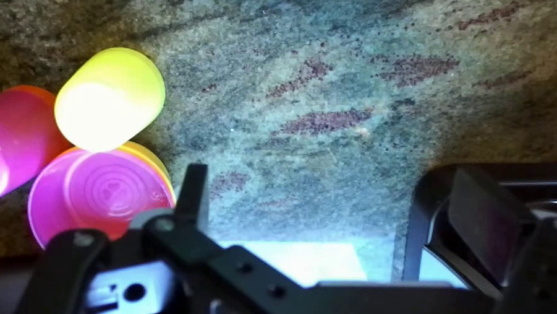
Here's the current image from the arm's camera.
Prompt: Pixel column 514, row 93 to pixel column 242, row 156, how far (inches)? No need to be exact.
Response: 10 in or so.

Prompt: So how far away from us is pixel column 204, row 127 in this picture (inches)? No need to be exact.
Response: It's about 16 in away.

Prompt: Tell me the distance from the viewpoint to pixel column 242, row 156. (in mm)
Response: Looks like 426 mm.

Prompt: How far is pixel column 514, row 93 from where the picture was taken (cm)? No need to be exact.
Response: I'd estimate 42 cm.

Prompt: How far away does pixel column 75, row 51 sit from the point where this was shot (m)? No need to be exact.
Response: Roughly 0.38 m from the viewpoint.

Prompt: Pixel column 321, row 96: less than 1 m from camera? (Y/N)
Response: Y

